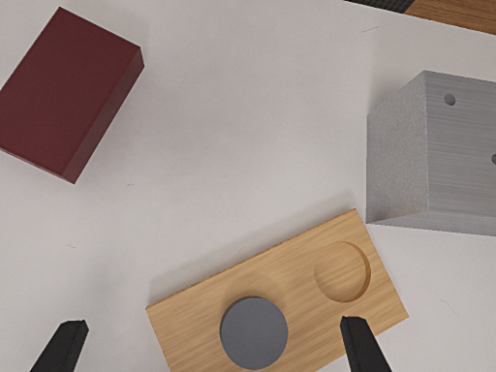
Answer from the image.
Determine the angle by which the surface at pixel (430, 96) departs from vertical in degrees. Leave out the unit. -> 88
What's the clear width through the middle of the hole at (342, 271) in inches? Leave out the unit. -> 1.3
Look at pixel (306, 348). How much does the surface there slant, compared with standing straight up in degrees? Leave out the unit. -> 90
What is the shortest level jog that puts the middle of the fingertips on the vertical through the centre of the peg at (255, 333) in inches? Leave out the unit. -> 1.1
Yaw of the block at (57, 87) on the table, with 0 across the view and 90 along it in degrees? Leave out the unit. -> 66
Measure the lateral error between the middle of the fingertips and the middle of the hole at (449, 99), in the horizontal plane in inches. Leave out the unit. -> 5.9
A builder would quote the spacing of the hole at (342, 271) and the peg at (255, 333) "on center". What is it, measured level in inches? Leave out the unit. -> 2.3
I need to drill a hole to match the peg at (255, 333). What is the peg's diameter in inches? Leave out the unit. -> 1.3
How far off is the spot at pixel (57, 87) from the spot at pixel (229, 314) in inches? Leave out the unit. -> 5.5
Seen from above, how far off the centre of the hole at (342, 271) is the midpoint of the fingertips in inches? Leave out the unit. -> 3.0
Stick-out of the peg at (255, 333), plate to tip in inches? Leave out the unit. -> 0.4
